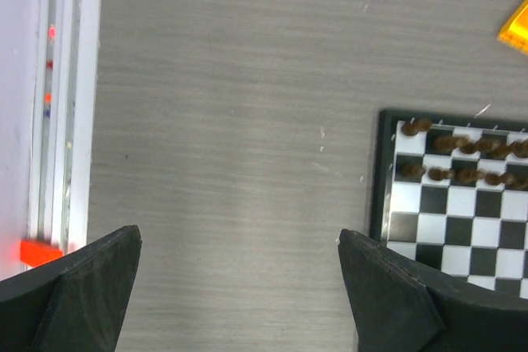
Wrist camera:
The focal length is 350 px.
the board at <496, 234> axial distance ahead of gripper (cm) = 12.4
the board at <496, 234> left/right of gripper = right
